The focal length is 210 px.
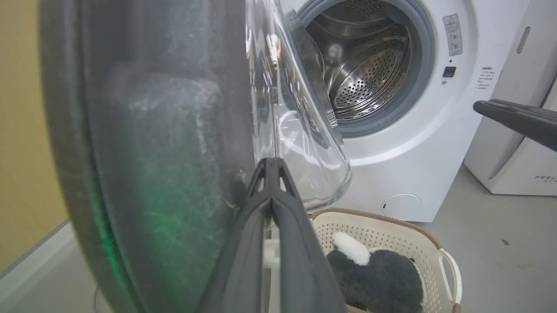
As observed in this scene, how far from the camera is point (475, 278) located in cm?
52.0

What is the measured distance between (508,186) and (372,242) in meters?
0.635

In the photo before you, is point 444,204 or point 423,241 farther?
point 444,204

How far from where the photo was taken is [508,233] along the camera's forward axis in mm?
619

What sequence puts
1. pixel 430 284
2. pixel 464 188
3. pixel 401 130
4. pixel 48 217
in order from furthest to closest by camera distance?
pixel 464 188, pixel 48 217, pixel 401 130, pixel 430 284

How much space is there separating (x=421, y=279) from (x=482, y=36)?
50.8cm

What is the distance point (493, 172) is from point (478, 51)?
607 millimetres

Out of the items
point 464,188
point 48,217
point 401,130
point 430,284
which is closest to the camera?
point 430,284

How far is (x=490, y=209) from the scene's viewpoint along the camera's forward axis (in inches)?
27.84

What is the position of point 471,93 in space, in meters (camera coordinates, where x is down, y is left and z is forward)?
(-0.127, -0.428, 0.442)

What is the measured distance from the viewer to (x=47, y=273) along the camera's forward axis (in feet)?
2.006

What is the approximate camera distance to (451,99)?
18.59 inches

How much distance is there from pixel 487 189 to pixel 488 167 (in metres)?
0.092

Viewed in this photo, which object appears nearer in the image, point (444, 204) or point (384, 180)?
point (384, 180)

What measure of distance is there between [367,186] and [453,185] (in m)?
0.500

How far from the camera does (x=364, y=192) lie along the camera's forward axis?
630mm

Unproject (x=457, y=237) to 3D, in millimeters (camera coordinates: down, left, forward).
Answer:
(268, -563, 631)

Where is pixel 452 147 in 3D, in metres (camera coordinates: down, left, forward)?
(-0.009, -0.440, 0.512)

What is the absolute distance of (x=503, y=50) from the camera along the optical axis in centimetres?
39.1

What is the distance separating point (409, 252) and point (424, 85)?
0.398m

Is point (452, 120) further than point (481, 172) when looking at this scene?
No

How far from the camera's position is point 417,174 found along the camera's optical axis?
56.9 centimetres

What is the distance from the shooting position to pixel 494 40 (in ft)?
1.265
